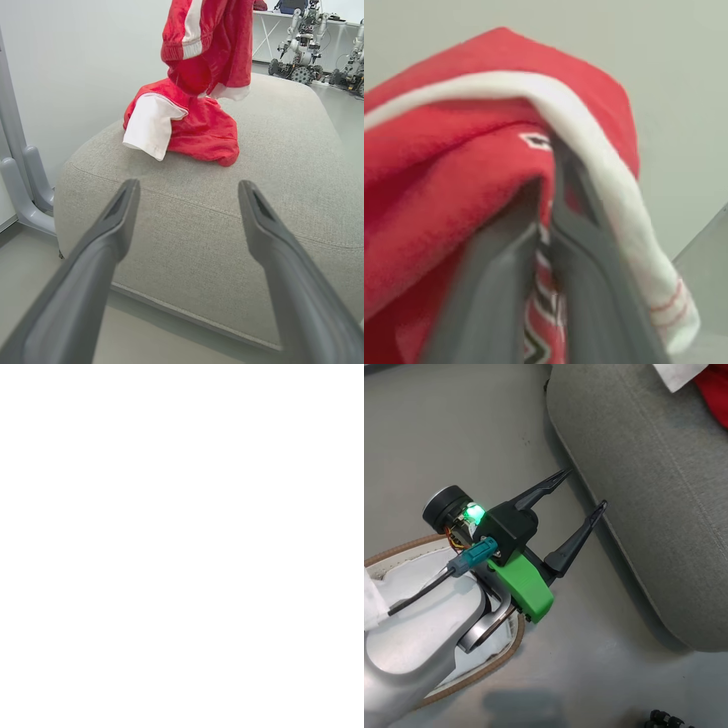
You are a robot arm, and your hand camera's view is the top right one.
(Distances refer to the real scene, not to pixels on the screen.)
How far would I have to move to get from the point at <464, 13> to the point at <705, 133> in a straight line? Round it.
57 centimeters.
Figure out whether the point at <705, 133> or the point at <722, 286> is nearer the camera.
The point at <705, 133>.
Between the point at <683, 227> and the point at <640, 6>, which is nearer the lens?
The point at <640, 6>.
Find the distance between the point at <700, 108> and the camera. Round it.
91 centimeters.
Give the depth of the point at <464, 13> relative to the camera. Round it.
60 centimeters.
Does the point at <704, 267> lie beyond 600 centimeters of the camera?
No.
